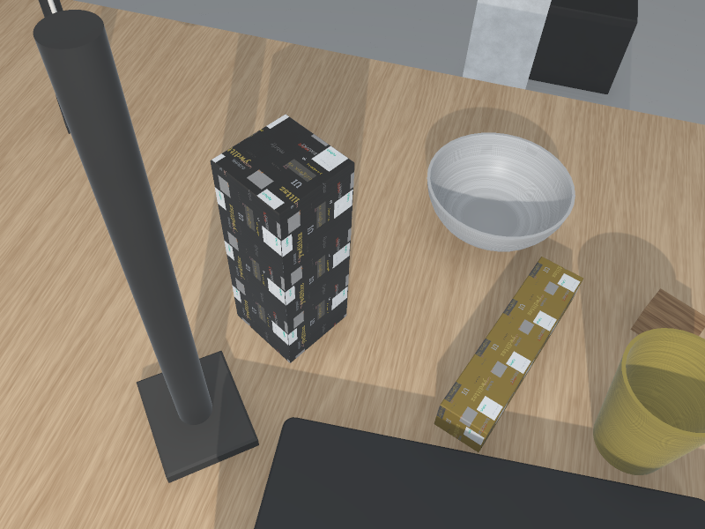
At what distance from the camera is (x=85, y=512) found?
0.524 m

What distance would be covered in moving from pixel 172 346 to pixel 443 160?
373 mm

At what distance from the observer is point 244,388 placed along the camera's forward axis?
1.945 feet

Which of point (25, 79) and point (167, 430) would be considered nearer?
point (167, 430)

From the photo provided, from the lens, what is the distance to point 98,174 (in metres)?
0.328

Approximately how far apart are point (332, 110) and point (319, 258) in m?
0.343

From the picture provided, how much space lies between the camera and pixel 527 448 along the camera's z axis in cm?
56.9

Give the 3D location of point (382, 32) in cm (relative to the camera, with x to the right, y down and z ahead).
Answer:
(10.7, -83.9, 245.5)

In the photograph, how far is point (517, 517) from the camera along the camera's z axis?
1.713 feet

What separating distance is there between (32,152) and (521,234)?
54.4cm

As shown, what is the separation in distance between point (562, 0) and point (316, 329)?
187.6 cm

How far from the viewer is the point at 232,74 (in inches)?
33.74

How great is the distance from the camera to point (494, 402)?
1.810ft

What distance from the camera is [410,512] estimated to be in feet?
1.709

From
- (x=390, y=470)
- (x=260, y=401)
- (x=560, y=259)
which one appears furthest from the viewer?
(x=560, y=259)

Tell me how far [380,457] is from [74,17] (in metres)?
0.393

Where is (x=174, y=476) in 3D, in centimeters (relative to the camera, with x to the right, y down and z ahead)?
(-14.0, 16.6, 53.3)

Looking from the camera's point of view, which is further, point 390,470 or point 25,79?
point 25,79

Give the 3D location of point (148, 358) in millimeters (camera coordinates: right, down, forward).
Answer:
(-182, 84, 607)

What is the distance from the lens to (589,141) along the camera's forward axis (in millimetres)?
805

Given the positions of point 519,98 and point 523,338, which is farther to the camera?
point 519,98

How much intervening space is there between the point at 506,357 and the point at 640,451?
0.408ft

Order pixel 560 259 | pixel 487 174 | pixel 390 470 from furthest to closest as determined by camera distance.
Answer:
pixel 487 174, pixel 560 259, pixel 390 470
